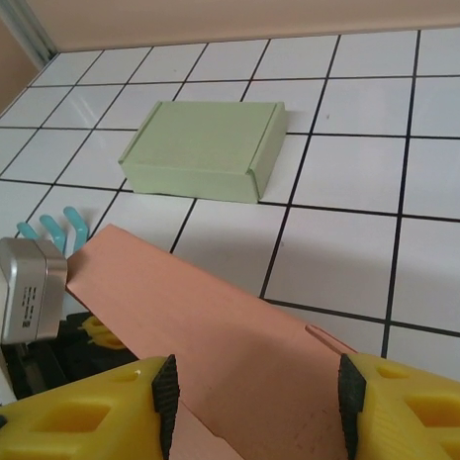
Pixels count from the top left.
On which side of the finished green box seen at [213, 150] does the gripper appear in the picture, right or left?
right
Express, in the camera's frame, the shift needed to bring the finished green box seen at [213, 150] to the location of the paper box seen at [259, 368]: left/right, up/down, forward/back. Report lengths in centimetres. Use signs: + is left and down and forward.
-3.8, 12.0, -26.7
